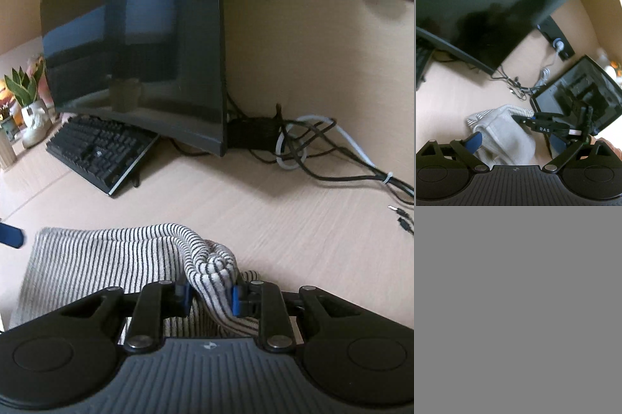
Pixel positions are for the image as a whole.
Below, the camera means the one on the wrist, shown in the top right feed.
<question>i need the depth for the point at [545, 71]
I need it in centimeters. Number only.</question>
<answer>61.0</answer>
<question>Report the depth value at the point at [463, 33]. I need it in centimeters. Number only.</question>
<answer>21.6</answer>
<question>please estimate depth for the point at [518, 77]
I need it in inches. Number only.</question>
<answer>24.8</answer>
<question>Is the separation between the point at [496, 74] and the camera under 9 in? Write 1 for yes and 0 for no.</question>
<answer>0</answer>
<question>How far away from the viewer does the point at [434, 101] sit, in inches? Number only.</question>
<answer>8.7</answer>
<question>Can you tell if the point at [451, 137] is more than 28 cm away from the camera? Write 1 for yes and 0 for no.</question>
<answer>0</answer>
